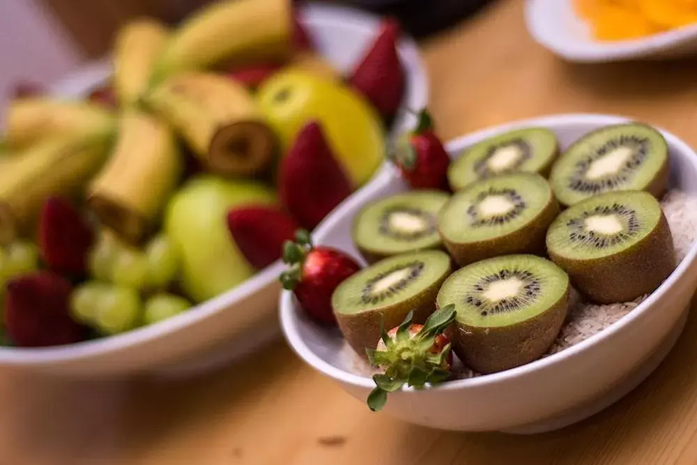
Question: Please work out how wide the red strawberry located at (x=311, y=178) is. Answer in a sentence.
Answer: It measures about 3.2 centimeters.

Question: Please work out how wide the kiwi half located at (x=506, y=311) is. Answer in a sentence.
Answer: It measures about 4.6 centimeters.

Question: Please work out how wide the banana located at (x=136, y=176) is. Answer in a sentence.
Answer: It measures about 3.6 centimeters.

Question: length the red strawberry located at (x=311, y=178) please
Tell me briefly.
Answer: around 4.9 centimeters

Question: Guess the length of the green grape located at (x=162, y=261). Answer in a sentence.
Answer: I'd guess 2.4 centimeters.

Question: Need to know the nearer one: the green grape located at (x=162, y=261) or the kiwi half located at (x=506, y=311). Tell me briefly.
Answer: The kiwi half, by the look of it.

Question: How long is the green apple located at (x=330, y=113) physically? Answer in a sentence.
Answer: I'd say 6.9 centimeters.

